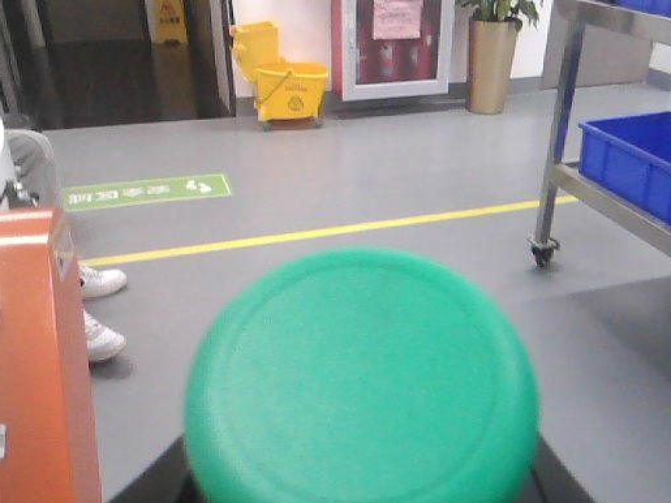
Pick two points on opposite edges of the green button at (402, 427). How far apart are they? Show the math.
Real size ≈ 4.3 cm
Edge pixels: (196, 358), (529, 470)
Size in the image = √((529 - 196)² + (470 - 358)²) = 351 px
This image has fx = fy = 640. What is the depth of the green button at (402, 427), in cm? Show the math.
Depth = focal length × real size / size in the image = 640 × 4.3 / 351 = 7.8 cm
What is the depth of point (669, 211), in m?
1.727
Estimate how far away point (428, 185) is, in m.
3.030
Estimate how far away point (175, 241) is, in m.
2.499
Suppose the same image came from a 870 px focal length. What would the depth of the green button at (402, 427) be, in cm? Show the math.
Depth = focal length × real size / size in the image = 870 × 4.3 / 351 = 10.7 cm
